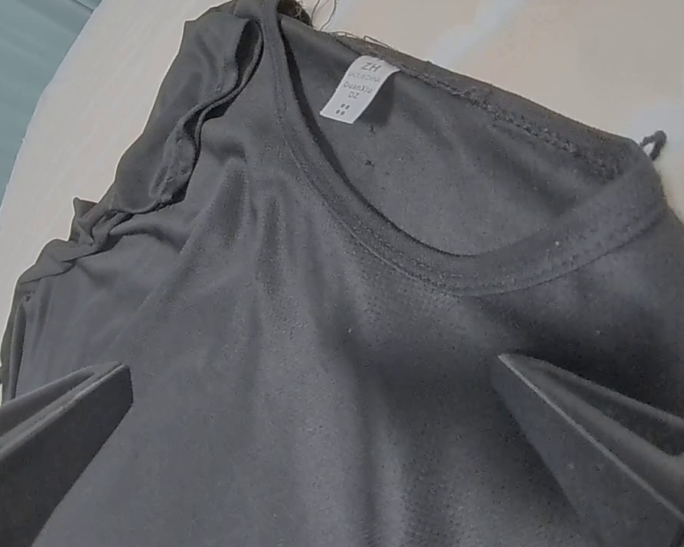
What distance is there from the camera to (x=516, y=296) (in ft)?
0.342

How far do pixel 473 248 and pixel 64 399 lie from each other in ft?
0.362

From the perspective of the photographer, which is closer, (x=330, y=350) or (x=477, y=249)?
(x=477, y=249)

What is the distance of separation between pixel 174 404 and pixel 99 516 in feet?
0.383

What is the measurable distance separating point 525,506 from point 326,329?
0.269 feet

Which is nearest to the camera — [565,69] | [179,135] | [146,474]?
[565,69]

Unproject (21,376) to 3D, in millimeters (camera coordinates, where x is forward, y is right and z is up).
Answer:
(354, -336, -131)

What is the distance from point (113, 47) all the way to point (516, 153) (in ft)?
2.109

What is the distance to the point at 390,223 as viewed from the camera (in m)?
0.136

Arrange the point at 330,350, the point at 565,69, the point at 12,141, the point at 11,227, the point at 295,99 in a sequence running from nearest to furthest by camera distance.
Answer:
the point at 565,69 → the point at 330,350 → the point at 295,99 → the point at 11,227 → the point at 12,141

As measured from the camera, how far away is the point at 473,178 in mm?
119

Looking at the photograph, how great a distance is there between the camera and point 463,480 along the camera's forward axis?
0.346 feet

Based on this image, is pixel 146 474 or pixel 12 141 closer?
pixel 146 474

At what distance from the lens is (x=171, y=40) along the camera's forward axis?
1.052 ft

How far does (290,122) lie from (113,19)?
28.82 inches

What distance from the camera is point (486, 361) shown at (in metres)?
0.109

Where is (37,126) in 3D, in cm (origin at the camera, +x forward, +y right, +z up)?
(88.9, -88.1, 37.9)

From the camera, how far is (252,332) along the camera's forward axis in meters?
0.165

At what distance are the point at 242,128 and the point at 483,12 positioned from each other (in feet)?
0.422

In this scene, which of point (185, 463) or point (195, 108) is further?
point (195, 108)

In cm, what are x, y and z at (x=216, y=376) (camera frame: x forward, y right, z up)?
(17.4, -5.4, -4.7)

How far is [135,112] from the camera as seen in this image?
327mm

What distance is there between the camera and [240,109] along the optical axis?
0.663ft
